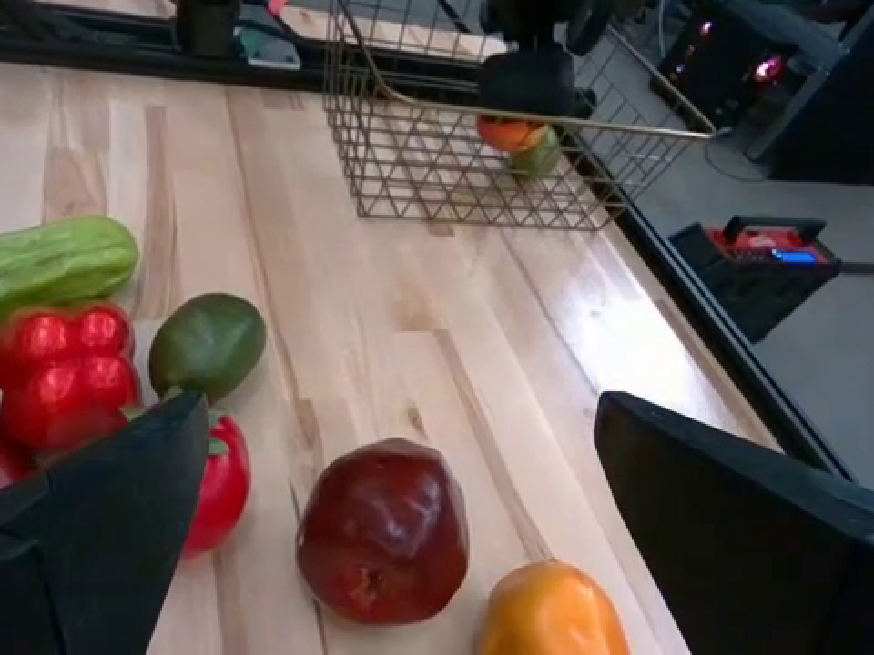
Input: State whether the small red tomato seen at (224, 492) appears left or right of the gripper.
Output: left
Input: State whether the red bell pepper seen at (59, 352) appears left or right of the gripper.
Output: left
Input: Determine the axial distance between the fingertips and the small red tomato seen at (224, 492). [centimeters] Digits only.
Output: 10.8
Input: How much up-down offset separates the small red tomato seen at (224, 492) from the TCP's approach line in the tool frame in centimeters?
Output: 9.5 down
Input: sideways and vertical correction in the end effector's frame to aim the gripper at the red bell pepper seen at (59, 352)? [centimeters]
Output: 13.7 left; 4.2 down
